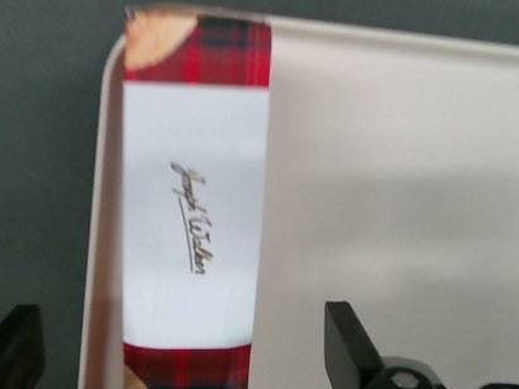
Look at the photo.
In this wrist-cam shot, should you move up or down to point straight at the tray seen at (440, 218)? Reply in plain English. Move up in the image.
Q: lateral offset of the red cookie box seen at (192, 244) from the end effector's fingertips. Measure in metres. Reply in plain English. Approximately 0.005 m to the right.
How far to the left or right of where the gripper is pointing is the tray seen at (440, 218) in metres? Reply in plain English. Estimate: 0.114 m to the right.
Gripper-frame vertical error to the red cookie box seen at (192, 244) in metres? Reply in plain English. About 0.028 m up.
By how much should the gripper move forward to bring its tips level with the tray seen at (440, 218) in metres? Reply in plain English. Roughly 0.060 m ahead of the tips.
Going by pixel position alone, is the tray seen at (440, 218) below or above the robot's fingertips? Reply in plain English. In the picture, the tray seen at (440, 218) is above the robot's fingertips.
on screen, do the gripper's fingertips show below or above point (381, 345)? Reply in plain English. The gripper's fingertips appear above point (381, 345) in the picture.
